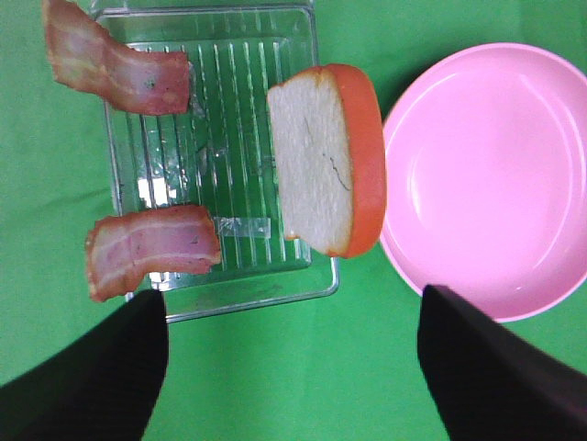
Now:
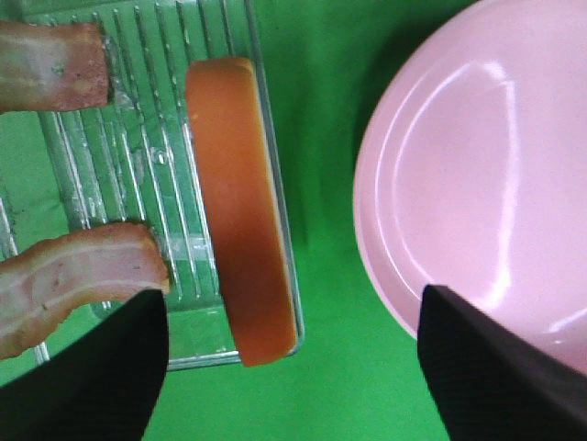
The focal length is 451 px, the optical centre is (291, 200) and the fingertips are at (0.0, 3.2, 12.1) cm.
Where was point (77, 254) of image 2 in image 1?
[150, 228]
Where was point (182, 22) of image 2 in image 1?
[248, 57]
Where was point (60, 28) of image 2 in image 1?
[156, 54]
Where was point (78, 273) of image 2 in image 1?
[149, 244]
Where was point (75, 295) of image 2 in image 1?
[147, 262]
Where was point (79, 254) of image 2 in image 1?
[151, 228]
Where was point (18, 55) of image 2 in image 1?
[125, 70]
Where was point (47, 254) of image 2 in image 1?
[136, 223]
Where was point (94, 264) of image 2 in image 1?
[160, 238]
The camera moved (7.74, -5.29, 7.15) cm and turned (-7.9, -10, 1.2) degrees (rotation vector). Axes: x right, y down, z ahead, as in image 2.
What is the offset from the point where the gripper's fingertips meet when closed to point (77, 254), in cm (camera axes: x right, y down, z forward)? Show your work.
Match in image 1: (150, 228)
Lens distortion: small
With the camera's turn undone = (150, 228) rotated by (7.9, 10, -1.2) degrees = (233, 168)
Parallax in x = 233 − 77 = 156 px
Pixels from centre = 233 − 291 = -58 px
Depth = (focal length × move right − pixels from centre × move ahead) ÷ parallax = (451 × 7.74 − (-58) × 7.15) ÷ 156 = (3490.74 − (-414.7)) ÷ 156 = 3905.44 ÷ 156 = 25.0 cm
Right of the camera ≈ -11.7 cm
Down from the camera ≈ 2.9 cm
From the fingertips = (right, down, depth) − fingertips = (-11.7, 2.9, 25.0) − (0.0, 3.2, 12.1) = (-11.7, -0.3, 12.9) cm
Would closing now pinch that exact spot? no
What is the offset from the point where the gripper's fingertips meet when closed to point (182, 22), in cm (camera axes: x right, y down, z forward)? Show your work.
Match in image 1: (248, 57)
Lens distortion: small
With the camera's turn undone = (248, 57) rotated by (7.9, 10, -1.2) degrees = (323, -15)
Parallax in x = 323 − 182 = 141 px
Pixels from centre = 323 − 291 = 32 px
Depth = (focal length × move right − pixels from centre × move ahead) ÷ parallax = (451 × 7.74 − 32 × 7.15) ÷ 141 = (3490.74 − 228.8) ÷ 141 = 3261.94 ÷ 141 = 23.1 cm
Right of the camera = (x − centre x) × depth ÷ focal length = (182 − 291) × 23.1 ÷ 451 = -5.6 cm
Down from the camera = (y − centre y) × depth ÷ focal length = (22 − 200) × 23.1 ÷ 451 = -9.1 cm
From the fingertips = (right, down, depth) − fingertips = (-5.6, -9.1, 23.1) − (0.0, 3.2, 12.1) = (-5.6, -12.3, 11.0) cm
Would closing now pinch that exact spot? no
